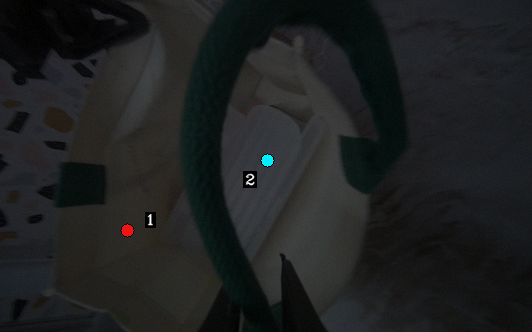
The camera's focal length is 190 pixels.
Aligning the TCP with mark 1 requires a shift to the left.
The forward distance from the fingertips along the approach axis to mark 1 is 4.3 inches.
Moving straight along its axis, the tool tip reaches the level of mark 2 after 5.6 inches.
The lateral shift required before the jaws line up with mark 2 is 0.2 inches to the right.
